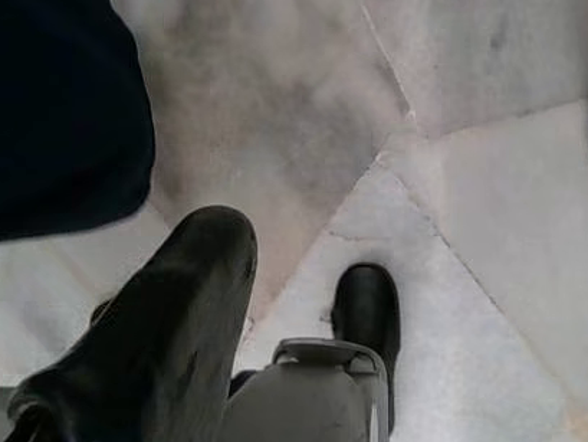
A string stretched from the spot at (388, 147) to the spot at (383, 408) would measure 31.0cm.
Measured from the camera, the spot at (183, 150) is 64.3cm away.
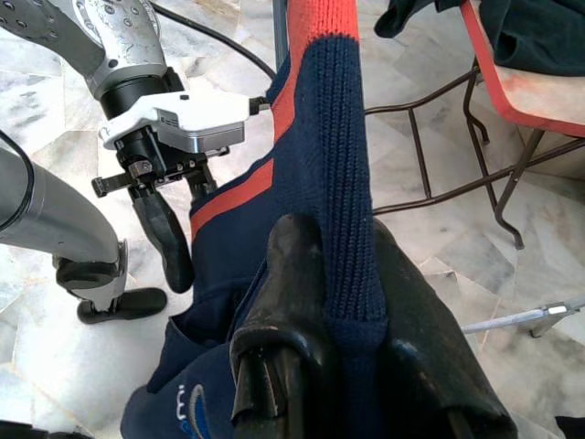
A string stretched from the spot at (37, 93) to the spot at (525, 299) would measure 155.0cm.
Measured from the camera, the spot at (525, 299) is 111.2cm away.
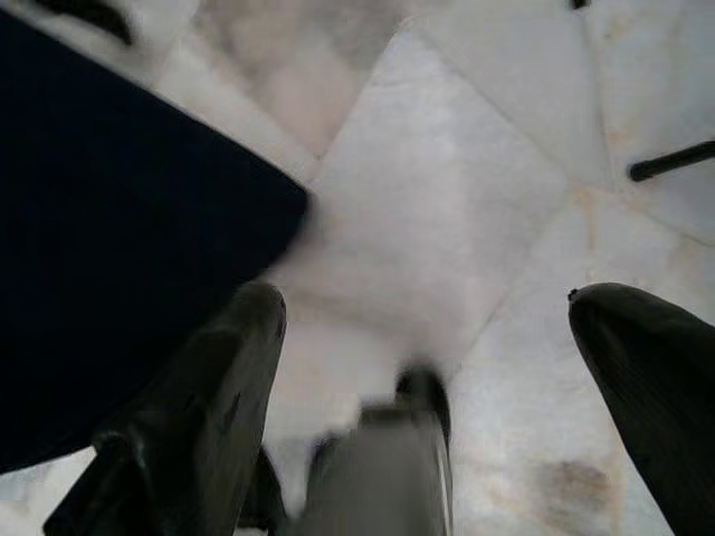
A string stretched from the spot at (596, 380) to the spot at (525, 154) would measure 54.7cm.
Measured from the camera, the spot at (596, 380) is 9.4cm away.
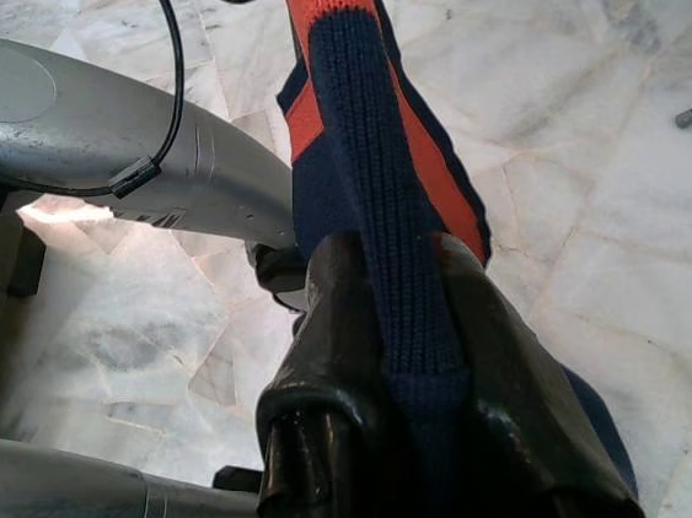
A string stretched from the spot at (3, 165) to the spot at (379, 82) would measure 29.1cm.
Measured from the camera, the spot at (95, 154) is 29.1cm away.
